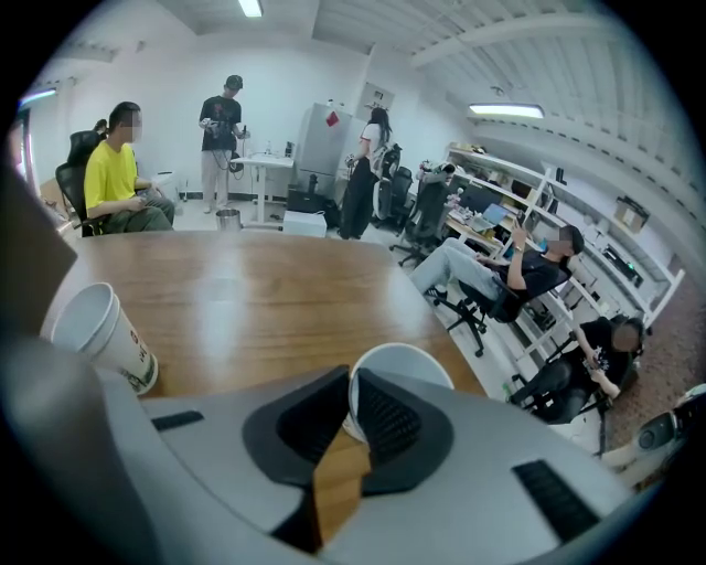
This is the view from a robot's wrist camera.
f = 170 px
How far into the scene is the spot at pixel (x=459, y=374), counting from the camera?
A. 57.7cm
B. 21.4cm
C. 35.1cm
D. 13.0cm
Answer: B
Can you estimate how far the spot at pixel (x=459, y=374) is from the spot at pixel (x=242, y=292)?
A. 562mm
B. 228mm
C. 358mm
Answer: C
